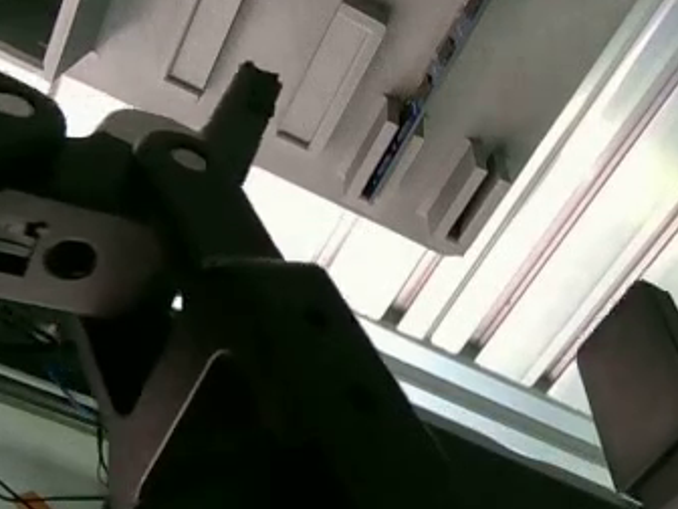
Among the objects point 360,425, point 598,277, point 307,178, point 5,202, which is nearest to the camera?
point 360,425

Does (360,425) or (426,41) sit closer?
(360,425)

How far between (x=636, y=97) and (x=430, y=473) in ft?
0.842

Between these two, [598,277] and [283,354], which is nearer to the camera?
[283,354]

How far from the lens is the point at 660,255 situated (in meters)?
0.326

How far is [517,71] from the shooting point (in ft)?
0.935

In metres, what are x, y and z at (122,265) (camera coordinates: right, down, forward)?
(-0.027, 0.001, 0.103)

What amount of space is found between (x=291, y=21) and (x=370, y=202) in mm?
69

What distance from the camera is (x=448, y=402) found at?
1.225 ft

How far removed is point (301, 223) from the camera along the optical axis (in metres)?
0.331

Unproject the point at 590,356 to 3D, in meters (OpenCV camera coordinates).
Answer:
(0.047, 0.019, 0.147)

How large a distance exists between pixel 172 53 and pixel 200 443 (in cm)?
21.5

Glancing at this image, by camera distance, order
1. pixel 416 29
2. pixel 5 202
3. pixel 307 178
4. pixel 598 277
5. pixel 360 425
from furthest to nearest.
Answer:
pixel 598 277 > pixel 307 178 > pixel 416 29 > pixel 5 202 > pixel 360 425

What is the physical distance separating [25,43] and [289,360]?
222 mm

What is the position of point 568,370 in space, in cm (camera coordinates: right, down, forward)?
(10.5, 5.3, 35.9)

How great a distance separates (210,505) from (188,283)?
3.1 cm

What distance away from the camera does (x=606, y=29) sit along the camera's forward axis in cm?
27.5

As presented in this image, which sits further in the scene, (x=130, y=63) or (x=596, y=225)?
(x=596, y=225)

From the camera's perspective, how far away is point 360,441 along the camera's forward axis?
2.87 inches

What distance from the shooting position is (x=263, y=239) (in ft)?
0.335

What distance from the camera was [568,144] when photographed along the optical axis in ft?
1.000

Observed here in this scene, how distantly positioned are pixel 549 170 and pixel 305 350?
0.250 m

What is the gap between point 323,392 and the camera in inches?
3.01
